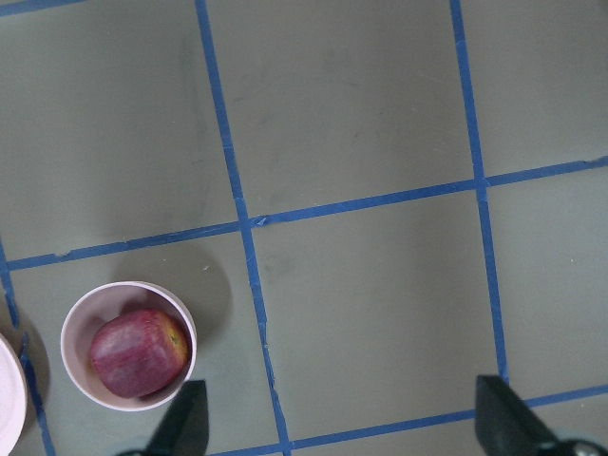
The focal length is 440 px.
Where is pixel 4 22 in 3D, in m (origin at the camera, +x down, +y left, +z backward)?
(-0.192, 0.279, -0.405)

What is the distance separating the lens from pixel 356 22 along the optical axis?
411 mm

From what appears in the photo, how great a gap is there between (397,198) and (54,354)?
37.9 cm

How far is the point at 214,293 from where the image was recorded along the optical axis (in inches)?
17.32

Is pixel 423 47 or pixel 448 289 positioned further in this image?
pixel 448 289

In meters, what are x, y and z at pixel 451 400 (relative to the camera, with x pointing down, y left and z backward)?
(0.178, -0.152, -0.458)

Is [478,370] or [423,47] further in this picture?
[478,370]

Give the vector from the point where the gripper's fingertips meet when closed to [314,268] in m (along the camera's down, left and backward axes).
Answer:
(-0.019, 0.003, -0.278)

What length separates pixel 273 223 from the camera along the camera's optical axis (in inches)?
17.01

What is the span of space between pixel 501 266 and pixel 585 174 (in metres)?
0.12

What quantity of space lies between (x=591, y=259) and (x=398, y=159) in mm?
222

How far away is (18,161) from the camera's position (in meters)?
0.42

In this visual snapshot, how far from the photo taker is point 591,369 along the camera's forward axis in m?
0.46

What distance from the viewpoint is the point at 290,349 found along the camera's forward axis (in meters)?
0.45

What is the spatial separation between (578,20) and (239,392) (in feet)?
1.61

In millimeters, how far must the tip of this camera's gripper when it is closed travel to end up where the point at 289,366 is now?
302

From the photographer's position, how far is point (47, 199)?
1.396 feet

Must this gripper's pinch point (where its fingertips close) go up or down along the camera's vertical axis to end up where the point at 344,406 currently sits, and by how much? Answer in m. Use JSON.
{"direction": "down", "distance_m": 0.125}

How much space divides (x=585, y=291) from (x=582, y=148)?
143mm

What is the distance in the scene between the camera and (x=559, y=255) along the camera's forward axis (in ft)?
1.45

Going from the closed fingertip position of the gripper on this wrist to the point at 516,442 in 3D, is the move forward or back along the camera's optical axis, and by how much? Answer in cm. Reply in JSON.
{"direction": "back", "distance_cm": 4.3}

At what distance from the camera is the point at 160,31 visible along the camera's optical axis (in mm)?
409

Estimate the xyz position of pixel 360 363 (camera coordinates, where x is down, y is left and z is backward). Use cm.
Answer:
(13.7, -5.6, -45.1)

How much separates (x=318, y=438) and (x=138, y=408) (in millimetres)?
186
